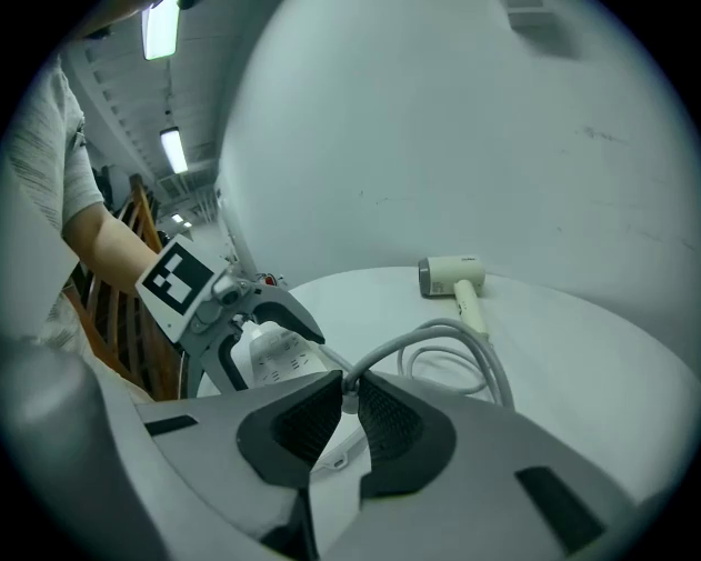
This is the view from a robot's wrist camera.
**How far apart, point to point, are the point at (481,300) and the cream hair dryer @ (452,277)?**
About 7.6 cm.

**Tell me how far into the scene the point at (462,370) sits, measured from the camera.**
About 16.8 cm.

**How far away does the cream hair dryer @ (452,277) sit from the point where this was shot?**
About 26.4 cm.

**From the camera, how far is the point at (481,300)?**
About 26.0 cm.

